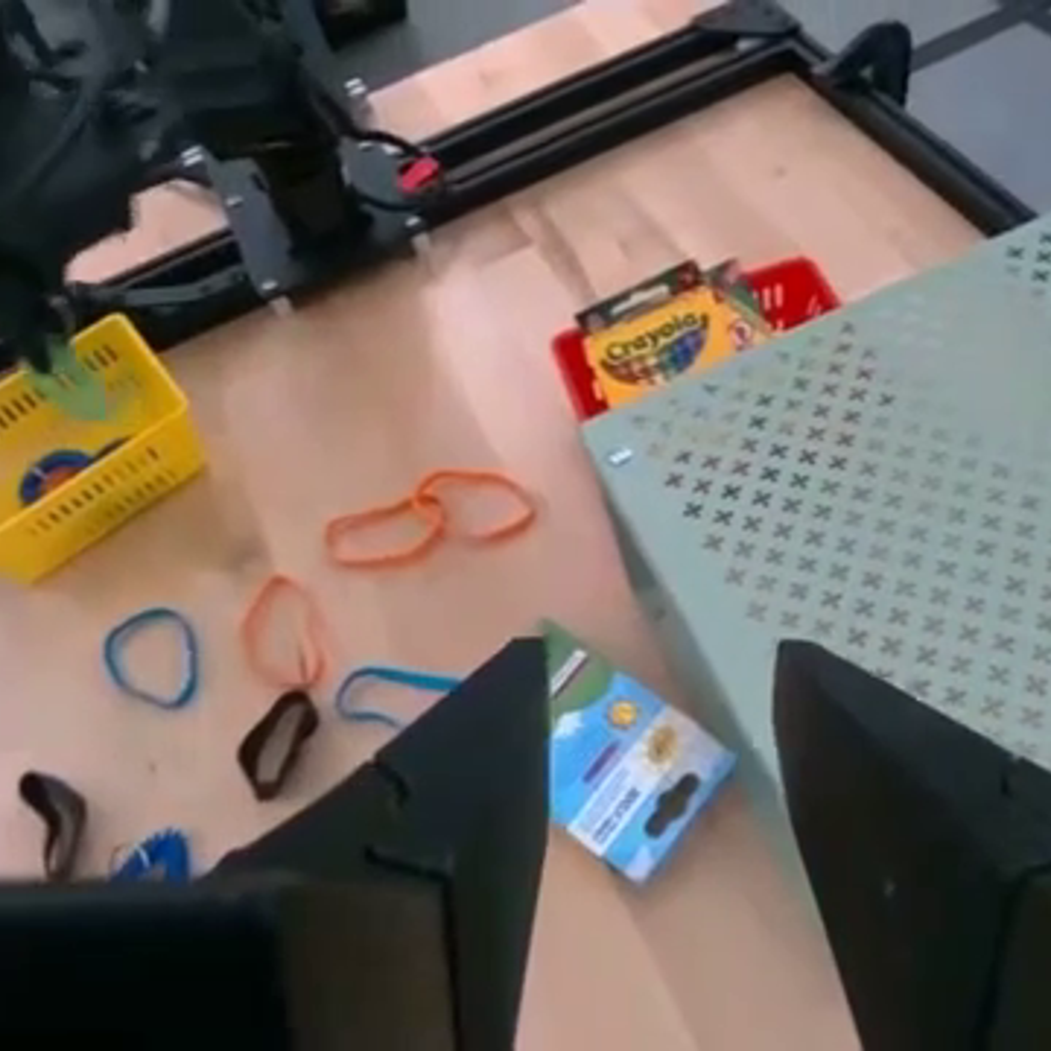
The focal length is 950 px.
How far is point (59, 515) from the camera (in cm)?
53.0
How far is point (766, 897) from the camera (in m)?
0.403
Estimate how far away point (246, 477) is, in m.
0.577
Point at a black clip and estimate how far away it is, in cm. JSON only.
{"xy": [275, 740], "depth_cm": 47.0}
